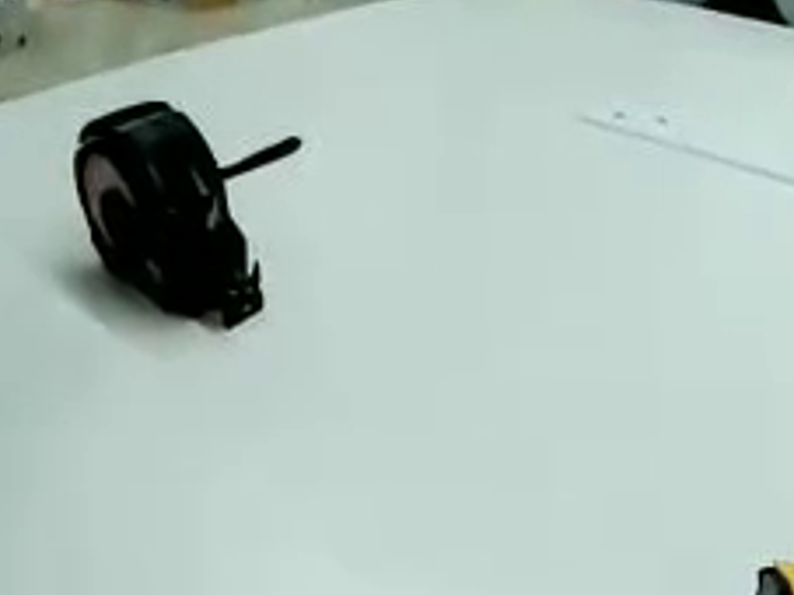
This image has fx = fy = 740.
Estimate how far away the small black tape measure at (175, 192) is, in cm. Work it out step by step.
True size ≈ 8.3 cm
Edges: (151, 298), (192, 124)
Size in the image = √((192 - 151)² + (298 - 124)²) = 179 px
Distance = focal length · true size / size in the image = 740 · 8.3 / 179 = 34.3 cm
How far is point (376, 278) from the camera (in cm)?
35.4
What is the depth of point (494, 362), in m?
0.293
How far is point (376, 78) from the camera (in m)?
0.652
